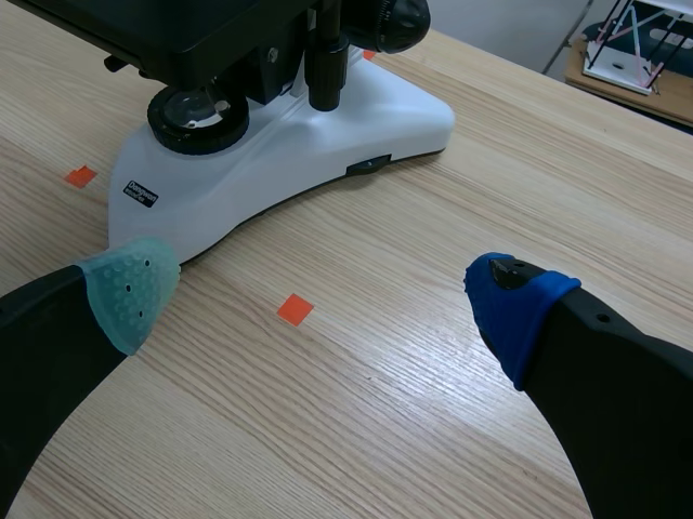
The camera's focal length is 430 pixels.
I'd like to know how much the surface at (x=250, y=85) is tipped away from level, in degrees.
Around 78 deg
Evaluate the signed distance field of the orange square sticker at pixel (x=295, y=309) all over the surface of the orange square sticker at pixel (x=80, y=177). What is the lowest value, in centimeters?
Around 19.5 centimeters
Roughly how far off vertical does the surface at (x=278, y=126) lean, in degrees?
Around 63 deg
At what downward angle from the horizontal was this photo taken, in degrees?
Around 59 deg
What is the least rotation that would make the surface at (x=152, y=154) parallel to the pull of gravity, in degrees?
Around 60 deg
